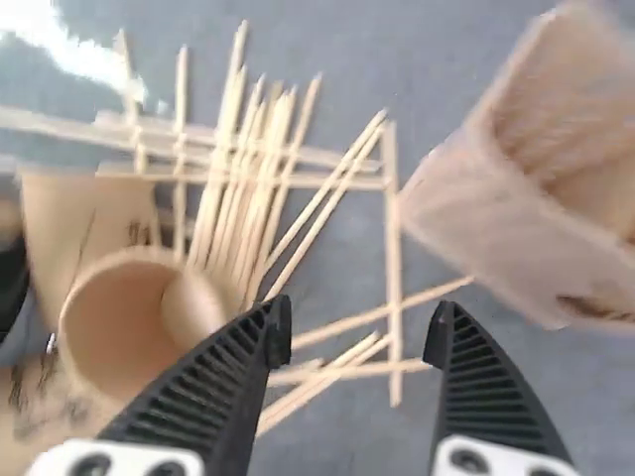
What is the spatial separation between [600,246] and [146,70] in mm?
304

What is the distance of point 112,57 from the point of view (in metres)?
0.322

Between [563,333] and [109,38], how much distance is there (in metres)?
0.382

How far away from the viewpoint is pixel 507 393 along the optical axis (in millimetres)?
93

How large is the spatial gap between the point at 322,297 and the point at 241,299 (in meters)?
0.054

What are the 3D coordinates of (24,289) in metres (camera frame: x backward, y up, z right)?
(-0.277, -0.031, -0.187)

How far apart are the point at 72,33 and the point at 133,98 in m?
0.068

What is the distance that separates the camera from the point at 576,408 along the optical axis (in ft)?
0.989

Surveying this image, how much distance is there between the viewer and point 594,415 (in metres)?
0.302

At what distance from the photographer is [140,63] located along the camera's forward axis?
0.322m

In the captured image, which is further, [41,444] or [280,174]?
[280,174]

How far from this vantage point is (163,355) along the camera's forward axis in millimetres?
272

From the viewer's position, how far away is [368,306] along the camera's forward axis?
30.3 centimetres

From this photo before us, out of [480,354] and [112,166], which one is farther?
[112,166]

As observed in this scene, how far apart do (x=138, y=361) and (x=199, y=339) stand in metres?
0.048

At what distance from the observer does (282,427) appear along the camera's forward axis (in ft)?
0.955

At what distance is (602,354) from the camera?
0.308m

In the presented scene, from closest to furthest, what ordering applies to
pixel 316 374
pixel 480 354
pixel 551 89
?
pixel 480 354 → pixel 551 89 → pixel 316 374

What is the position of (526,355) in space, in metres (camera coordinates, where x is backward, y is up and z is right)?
(-0.305, -0.079, 0.135)

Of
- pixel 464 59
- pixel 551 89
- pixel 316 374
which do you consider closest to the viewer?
pixel 551 89

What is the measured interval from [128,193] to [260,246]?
3.50 inches

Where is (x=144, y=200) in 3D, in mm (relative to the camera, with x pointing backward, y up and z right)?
(-265, 22, -108)

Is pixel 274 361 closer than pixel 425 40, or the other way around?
pixel 274 361
